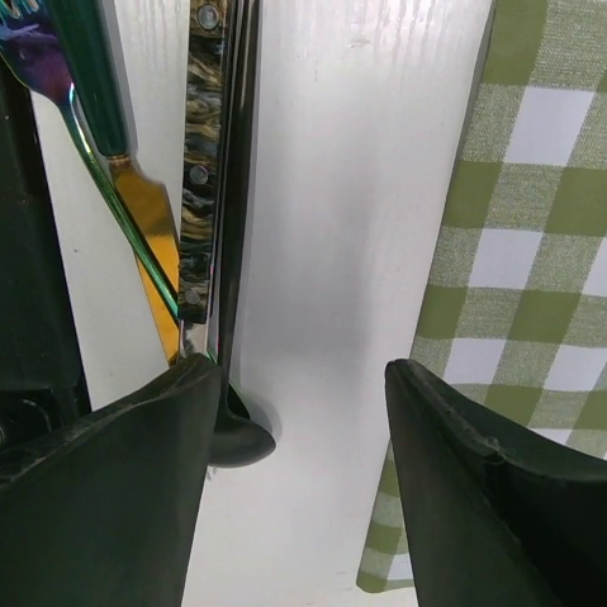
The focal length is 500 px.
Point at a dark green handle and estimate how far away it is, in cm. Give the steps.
Location: (76, 28)
Edges: (73, 81), (113, 68)
Size in the image = sqrt((113 - 73)**2 + (81 - 68)**2) = 42 px
Real size ~ 1.2 cm
Depth = focal length * real size / size in the image = 500 * 1.2 / 42 = 14.3 cm
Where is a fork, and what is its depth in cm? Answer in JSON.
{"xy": [17, 25], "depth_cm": 14.5}
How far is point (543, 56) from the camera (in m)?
0.151
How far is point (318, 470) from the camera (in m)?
0.253
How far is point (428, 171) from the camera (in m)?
0.173
